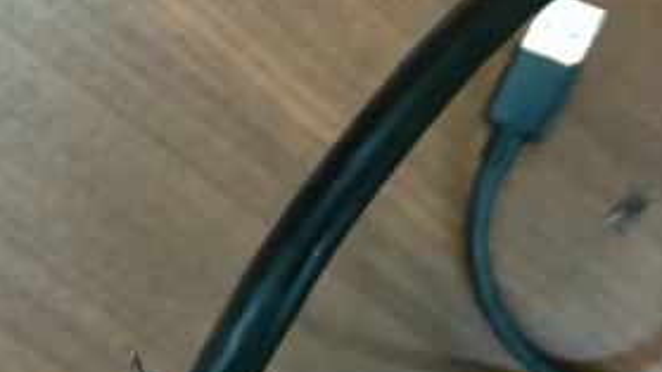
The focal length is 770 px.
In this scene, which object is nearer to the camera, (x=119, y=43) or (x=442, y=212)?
(x=119, y=43)

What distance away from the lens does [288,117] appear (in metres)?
0.190

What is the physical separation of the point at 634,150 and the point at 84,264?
14.0cm

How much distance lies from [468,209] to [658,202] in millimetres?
47

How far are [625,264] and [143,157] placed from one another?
4.91 inches

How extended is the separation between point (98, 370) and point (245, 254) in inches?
2.01

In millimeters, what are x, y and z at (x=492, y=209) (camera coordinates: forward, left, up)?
(203, -39, -6)

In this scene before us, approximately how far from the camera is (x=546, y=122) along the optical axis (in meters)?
0.196

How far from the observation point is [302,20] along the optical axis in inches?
7.29

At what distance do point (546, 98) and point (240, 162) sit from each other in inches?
2.90

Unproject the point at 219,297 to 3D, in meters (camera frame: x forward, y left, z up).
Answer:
(0.199, 0.029, -0.029)

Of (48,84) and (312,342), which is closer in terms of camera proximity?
(48,84)

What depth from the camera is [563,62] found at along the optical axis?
0.623 ft

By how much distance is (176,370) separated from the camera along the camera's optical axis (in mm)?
203

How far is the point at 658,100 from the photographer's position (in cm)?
20.3

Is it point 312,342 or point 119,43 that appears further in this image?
point 312,342

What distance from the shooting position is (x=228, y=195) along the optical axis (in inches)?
7.60

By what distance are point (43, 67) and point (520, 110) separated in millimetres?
115

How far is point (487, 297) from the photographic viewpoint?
0.679 ft

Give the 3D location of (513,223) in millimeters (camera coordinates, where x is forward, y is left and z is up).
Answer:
(205, -44, -9)

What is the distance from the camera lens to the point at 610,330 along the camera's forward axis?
216 mm
